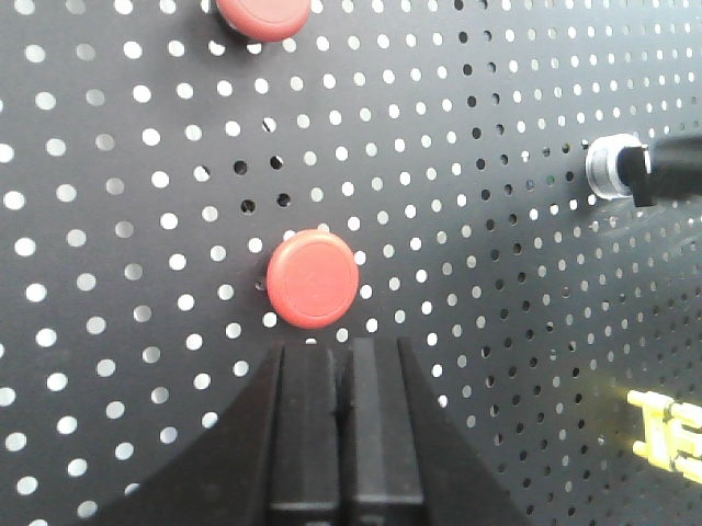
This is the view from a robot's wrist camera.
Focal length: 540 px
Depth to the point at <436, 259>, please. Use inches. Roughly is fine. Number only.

11

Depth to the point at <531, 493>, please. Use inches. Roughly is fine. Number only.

12

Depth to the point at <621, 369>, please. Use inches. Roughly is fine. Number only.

14

